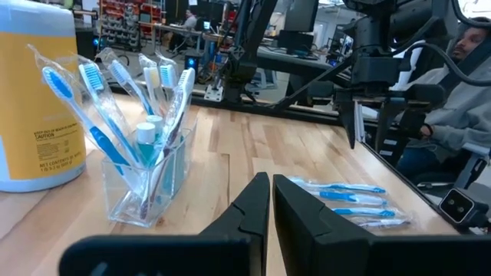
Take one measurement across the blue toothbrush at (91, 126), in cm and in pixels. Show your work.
Physical span ≈ 14.5 cm
Opposite edges: (44, 67), (137, 183)
Span in the image = √((137 - 44)² + (183 - 67)²) = 149 px
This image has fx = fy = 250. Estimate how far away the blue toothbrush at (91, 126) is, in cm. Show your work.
Distance from the camera = focal length × physical span / span in the image = 250 × 14.5 / 149 = 24.3 cm
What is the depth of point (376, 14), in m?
0.370
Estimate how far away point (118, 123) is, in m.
0.306
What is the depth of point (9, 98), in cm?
27.2
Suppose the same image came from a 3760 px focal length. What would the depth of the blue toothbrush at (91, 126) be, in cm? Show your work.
Distance from the camera = focal length × physical span / span in the image = 3760 × 14.5 / 149 = 365.9 cm
